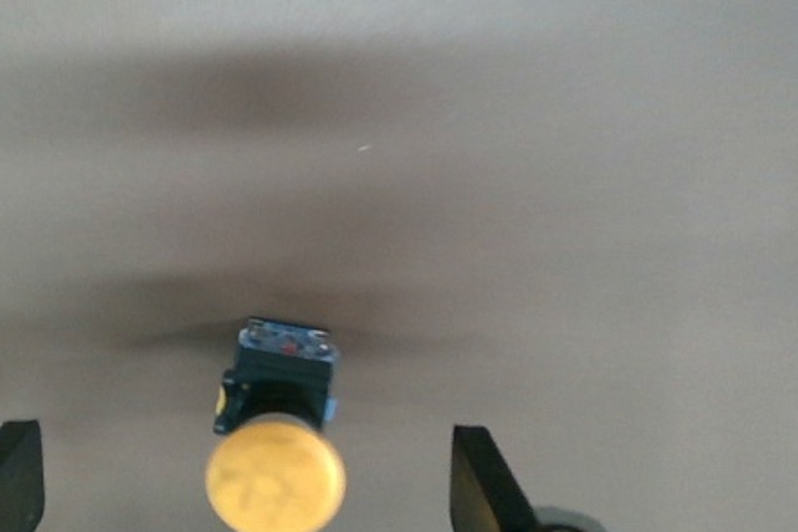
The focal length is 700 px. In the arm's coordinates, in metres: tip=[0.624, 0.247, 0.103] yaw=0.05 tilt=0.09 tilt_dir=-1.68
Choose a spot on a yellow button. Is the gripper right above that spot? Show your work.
Yellow button: pixel (278, 480)
Where the gripper would land: (273, 288)
Gap right in the picture ≈ 0.005 m
Gap up in the picture ≈ -0.028 m
Picture right, in the arm's axes = (cos(yaw), sin(yaw)) = (cos(0.05), sin(0.05)) = (0.999, 0.050)
Picture up, in the arm's axes = (-sin(yaw), cos(yaw)) = (-0.050, 0.999)
Move = gap right · picture right + gap up · picture up = 0.005 · (0.999, 0.050) + (-0.028) · (-0.050, 0.999) = (0.006, -0.028) m
Goal = tip + move = (0.624, 0.247) + (0.006, -0.028) = (0.630, 0.219) m
Distance to move = √(0.006² + (-0.028)²) = 0.029 m
Lined up (within 0.02 m)? 0.029 ≥ 0.02, so no
